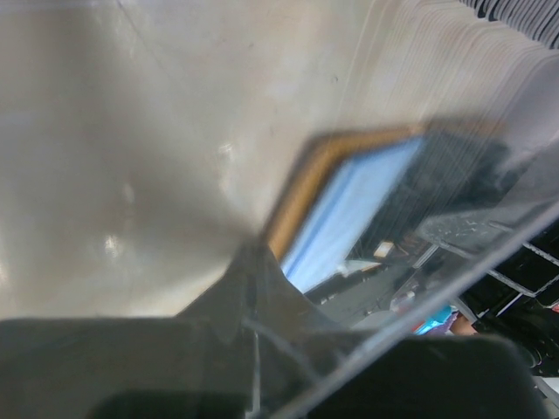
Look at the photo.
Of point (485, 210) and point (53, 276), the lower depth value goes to point (53, 276).
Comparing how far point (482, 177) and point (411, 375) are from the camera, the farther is point (482, 177).
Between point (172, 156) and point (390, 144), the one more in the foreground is point (172, 156).
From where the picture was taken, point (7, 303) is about 8.9 centimetres away.
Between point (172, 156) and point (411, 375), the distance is 7.4 centimetres.
